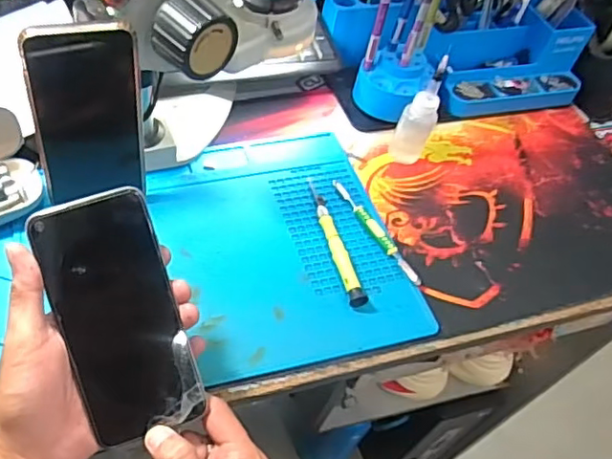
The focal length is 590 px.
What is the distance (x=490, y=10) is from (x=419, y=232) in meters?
0.264

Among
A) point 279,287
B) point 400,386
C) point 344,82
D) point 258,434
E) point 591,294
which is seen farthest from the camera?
point 258,434

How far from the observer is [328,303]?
18.62 inches

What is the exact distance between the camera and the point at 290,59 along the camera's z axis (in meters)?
0.589

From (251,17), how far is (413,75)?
0.172 m

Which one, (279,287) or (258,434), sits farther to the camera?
(258,434)

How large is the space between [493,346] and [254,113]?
0.335 metres

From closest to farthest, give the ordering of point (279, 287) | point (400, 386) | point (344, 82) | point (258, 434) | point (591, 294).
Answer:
point (279, 287) → point (591, 294) → point (344, 82) → point (400, 386) → point (258, 434)

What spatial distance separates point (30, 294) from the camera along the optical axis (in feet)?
1.074

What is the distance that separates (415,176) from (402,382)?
12.18 inches

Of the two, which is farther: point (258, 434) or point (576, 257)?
point (258, 434)

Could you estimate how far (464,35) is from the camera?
64.0cm

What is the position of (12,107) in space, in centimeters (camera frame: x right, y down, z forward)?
(-23.6, -9.9, 44.9)

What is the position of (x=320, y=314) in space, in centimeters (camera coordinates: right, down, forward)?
(1.0, 6.7, 46.6)

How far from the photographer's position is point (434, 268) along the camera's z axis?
0.516 meters

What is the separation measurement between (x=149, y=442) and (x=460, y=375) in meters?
0.525

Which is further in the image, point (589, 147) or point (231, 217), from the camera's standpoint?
point (589, 147)

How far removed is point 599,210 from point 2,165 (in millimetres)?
538

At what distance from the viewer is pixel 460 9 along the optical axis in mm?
629

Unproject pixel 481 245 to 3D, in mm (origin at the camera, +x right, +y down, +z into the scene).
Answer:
(150, 15, 544)

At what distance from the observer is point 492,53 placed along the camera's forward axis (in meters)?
0.672

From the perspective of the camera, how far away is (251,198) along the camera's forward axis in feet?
1.725

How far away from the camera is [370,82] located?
0.600 m
